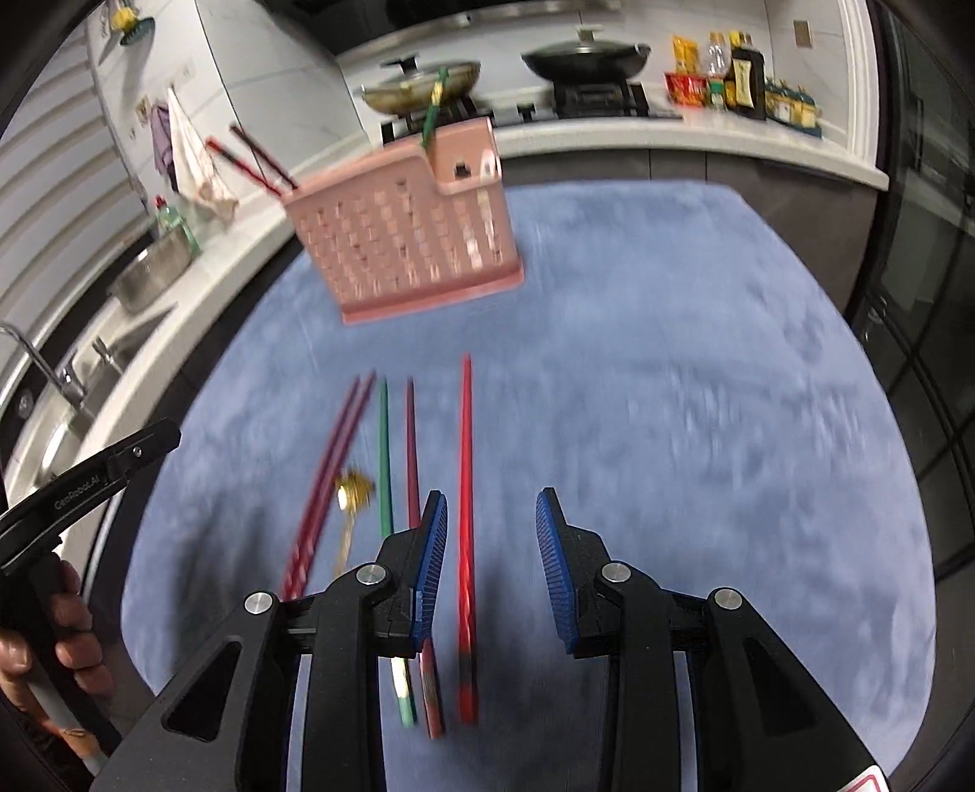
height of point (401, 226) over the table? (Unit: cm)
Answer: 8.4
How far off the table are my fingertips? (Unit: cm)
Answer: 7.1
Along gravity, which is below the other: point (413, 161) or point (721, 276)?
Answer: point (721, 276)
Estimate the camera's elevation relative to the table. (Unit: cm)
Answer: 19.3
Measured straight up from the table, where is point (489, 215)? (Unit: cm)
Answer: 7.3
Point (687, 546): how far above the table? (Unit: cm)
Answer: 0.0
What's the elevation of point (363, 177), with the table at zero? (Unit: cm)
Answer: 13.7
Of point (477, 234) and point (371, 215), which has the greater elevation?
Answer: point (371, 215)
